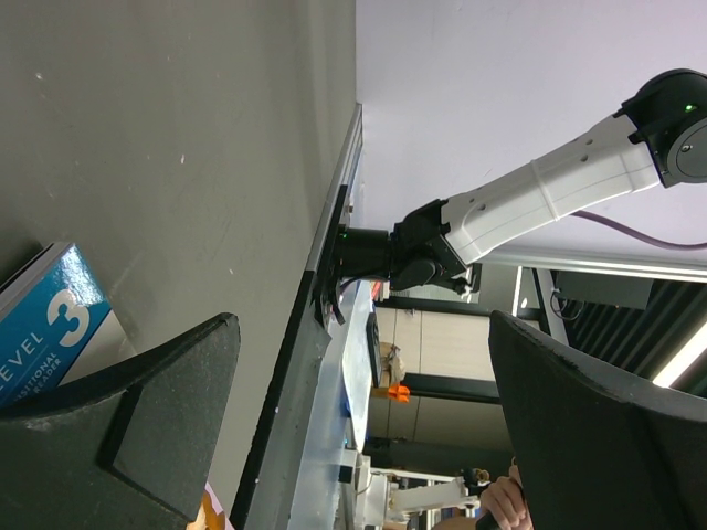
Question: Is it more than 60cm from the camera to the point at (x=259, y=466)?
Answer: no

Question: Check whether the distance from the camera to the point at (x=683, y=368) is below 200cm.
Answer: no

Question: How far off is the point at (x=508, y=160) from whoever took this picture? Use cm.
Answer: 73.8

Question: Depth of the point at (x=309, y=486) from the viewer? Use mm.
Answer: 490

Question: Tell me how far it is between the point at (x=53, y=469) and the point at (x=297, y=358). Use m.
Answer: 0.333

